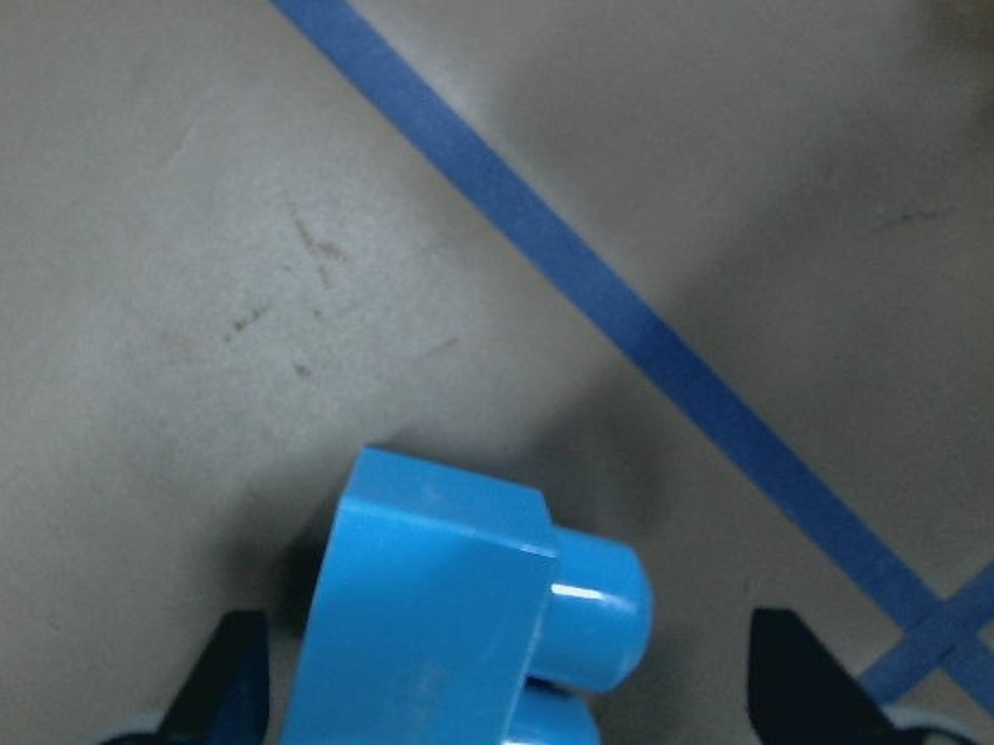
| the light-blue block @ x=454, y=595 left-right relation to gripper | left |
